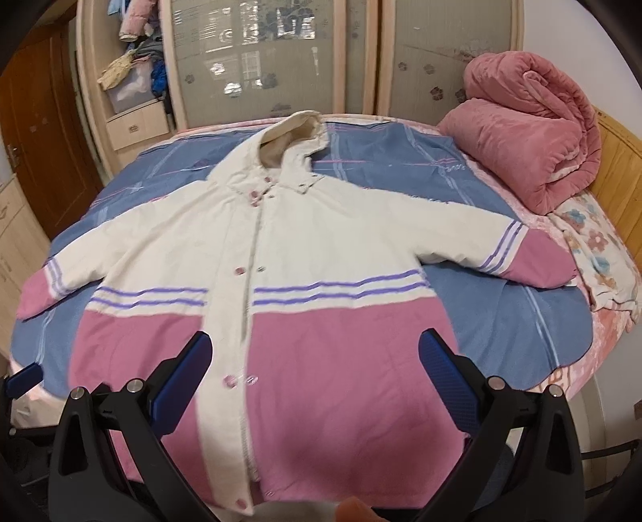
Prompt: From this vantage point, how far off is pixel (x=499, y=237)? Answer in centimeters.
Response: It's about 42.2cm away.

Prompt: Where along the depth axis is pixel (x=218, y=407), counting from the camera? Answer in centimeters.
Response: 25.3cm.

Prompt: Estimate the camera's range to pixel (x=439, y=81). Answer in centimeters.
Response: About 91.7cm from the camera.

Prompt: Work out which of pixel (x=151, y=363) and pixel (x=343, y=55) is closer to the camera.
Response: Pixel (x=151, y=363) is closer.

